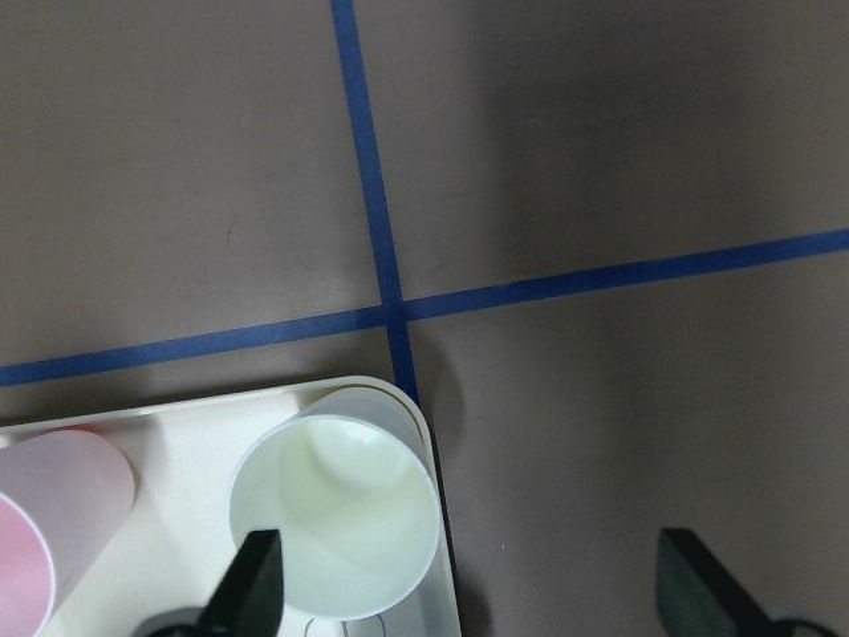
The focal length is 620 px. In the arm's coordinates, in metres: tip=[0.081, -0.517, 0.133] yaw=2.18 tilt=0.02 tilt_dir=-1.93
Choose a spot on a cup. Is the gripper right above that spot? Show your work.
Cup: at (66, 483)
Where the gripper would land: (458, 411)
Offset right in the image ≈ -0.159 m
Offset up in the image ≈ -0.013 m
Image right, in the arm's axes = (cos(yaw), sin(yaw)) = (cos(2.18), sin(2.18)) = (-0.572, 0.820)
Image up, in the arm's axes = (-sin(yaw), cos(yaw)) = (-0.820, -0.572)
Move = offset right × image right + offset up × image up = -0.159 × (-0.572, 0.820) + (-0.013) × (-0.820, -0.572) = (0.102, -0.123) m
Goal = tip + move = (0.081, -0.517) + (0.102, -0.123) = (0.183, -0.640) m
Distance to move = √(0.102² + (-0.123)²) = 0.160 m
Lined up (within 0.02 m)? 0.160 ≥ 0.02, so no
